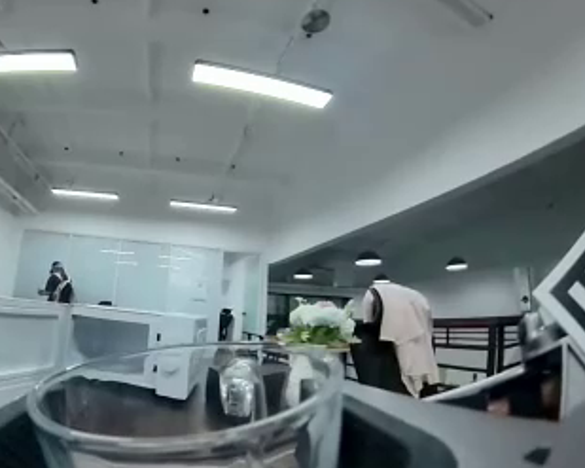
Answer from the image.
**How far apart, point to point, are the spot at pixel <230, 270> and the spot at pixel <430, 114>, in feet? Answer in a sentence.**
I'd say 15.8 ft.

**How far apart, point to point, are the spot at pixel <385, 131> and the spot at pixel <177, 86>, in feet? Answer in a sentence.**
I'd say 9.0 ft.

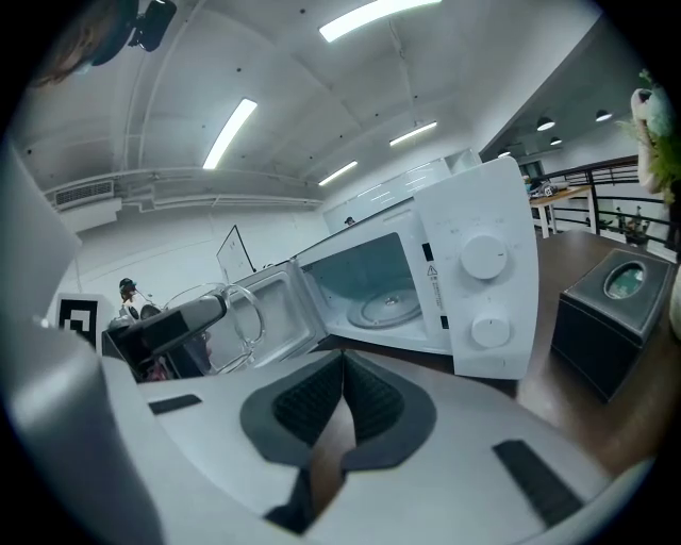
**How far apart, point to point, are the spot at pixel <313, 169> and the spot at pixel <201, 218>, in feet? Answer in a sentence.**
I'd say 11.6 ft.

**How far apart, point to point, are the spot at pixel <264, 373> and the spot at pixel <304, 275>, in feet? Answer in a sentence.**
I'd say 1.2 ft.

